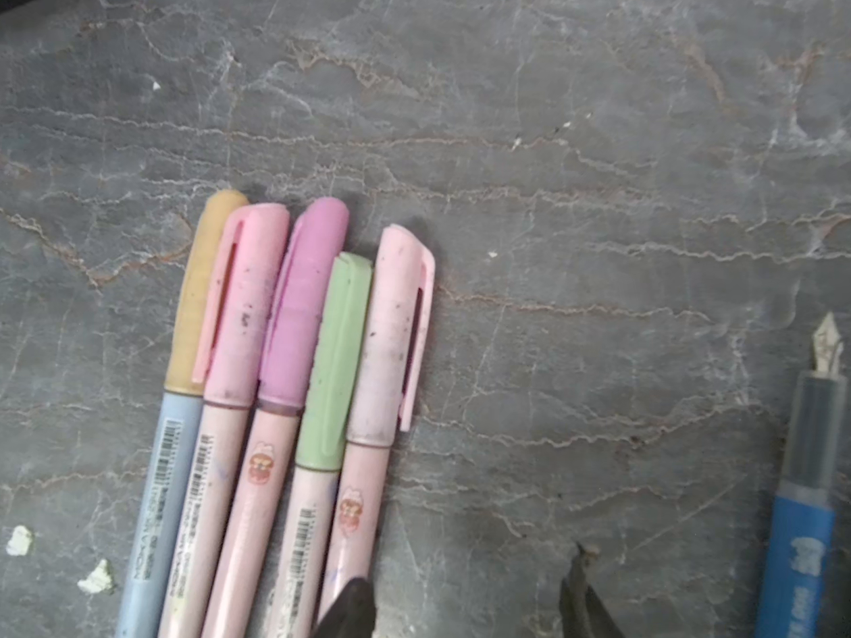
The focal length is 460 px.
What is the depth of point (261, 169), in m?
0.153
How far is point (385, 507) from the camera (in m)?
0.133
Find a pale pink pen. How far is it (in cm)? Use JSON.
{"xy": [253, 240], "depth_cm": 13.5}
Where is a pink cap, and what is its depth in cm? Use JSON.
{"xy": [321, 226], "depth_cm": 13.5}
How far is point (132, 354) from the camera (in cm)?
14.9
